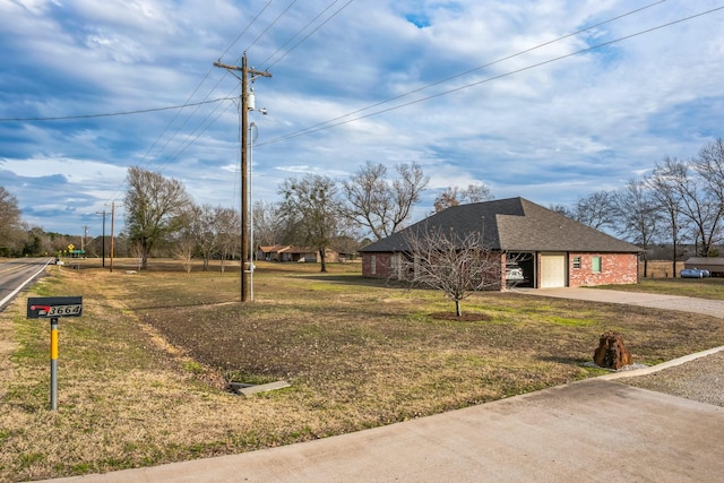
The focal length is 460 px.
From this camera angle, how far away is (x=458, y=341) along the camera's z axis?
9.80 m

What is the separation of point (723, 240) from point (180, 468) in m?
59.4

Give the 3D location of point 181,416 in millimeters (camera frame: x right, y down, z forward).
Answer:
(-1940, 1885, 4938)

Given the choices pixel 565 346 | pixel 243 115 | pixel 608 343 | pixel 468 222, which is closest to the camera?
pixel 608 343

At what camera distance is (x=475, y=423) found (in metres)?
4.83

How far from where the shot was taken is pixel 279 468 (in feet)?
12.3

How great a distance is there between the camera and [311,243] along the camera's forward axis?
50000 mm

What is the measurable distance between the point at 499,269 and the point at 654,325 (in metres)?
12.7

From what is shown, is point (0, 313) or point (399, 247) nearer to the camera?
point (0, 313)

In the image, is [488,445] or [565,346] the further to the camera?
[565,346]

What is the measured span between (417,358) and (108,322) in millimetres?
9333

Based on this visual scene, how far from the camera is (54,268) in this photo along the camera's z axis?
4406 cm

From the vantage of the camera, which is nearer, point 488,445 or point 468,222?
point 488,445

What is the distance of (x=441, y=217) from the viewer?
34438 millimetres

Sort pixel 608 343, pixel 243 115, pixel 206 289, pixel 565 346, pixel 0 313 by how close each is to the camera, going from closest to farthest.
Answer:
1. pixel 608 343
2. pixel 565 346
3. pixel 0 313
4. pixel 243 115
5. pixel 206 289

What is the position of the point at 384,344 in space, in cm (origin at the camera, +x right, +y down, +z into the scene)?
(45, 210, 936)

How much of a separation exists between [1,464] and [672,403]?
22.7 feet

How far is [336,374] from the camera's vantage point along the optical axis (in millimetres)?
6969

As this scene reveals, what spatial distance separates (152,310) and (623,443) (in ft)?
50.7

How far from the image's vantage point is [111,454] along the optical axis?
3945 mm

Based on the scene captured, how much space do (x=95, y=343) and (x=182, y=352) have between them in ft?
5.84

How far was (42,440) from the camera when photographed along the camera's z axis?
13.6ft

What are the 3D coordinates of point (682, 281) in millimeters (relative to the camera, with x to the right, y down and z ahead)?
(25272, 3120, 36188)
